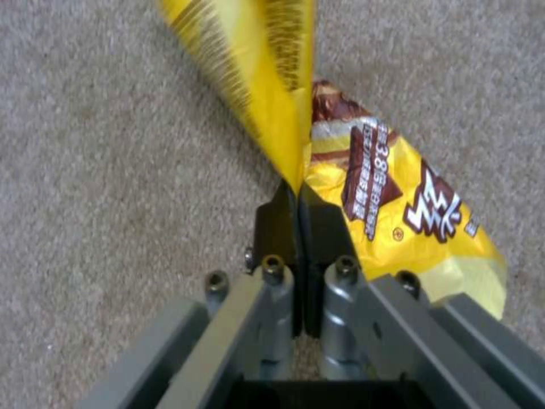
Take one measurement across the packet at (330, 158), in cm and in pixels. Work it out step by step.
True size: about 4.8 cm
Edge pixels: (291, 188), (380, 120)
Size in pixels = sqrt((380 - 291)^2 + (188 - 120)^2) = 112 px
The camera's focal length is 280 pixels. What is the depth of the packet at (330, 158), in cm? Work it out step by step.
Depth = focal length * true size / size in pixels = 280 * 4.8 / 112 = 12.0 cm
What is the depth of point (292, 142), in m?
0.123
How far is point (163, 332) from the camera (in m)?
0.072
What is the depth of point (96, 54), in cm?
14.2
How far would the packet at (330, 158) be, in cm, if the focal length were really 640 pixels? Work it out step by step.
Depth = focal length * true size / size in pixels = 640 * 4.8 / 112 = 27.4 cm
